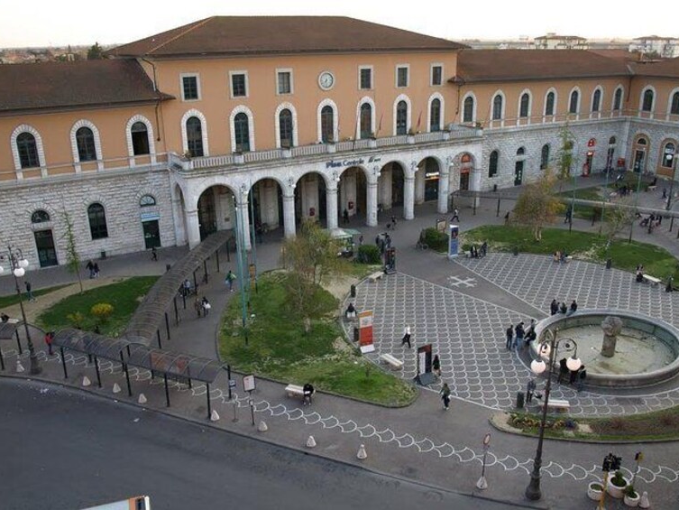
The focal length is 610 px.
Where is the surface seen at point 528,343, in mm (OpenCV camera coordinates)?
(9107, 4250, 29054)

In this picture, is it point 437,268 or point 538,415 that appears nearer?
point 538,415

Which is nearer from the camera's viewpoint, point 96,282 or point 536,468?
point 536,468

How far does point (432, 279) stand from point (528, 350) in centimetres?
1051

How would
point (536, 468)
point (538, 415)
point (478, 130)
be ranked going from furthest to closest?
point (478, 130), point (538, 415), point (536, 468)

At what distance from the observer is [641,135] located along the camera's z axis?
62365mm

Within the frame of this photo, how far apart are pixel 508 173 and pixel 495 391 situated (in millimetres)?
36921

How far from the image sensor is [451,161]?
5096 centimetres

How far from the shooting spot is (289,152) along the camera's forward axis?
4376 cm

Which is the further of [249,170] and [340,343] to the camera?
[249,170]

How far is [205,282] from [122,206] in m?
8.91

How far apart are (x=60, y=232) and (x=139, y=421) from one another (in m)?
20.9

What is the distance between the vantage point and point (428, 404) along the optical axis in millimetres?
24858

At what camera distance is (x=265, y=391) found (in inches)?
1030

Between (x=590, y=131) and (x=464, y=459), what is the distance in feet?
163

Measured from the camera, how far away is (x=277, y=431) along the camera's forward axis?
76.8ft

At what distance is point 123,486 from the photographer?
67.8 ft

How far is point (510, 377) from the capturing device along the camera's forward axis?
88.0 feet

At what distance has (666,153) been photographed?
6024 centimetres

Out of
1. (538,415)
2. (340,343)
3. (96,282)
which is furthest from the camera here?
(96,282)

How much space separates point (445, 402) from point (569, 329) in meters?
10.7

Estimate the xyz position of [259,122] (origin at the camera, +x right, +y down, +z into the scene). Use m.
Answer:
(-5.92, -9.78, 44.96)

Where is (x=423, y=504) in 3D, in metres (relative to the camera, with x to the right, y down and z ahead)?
(2.71, 8.05, 19.61)
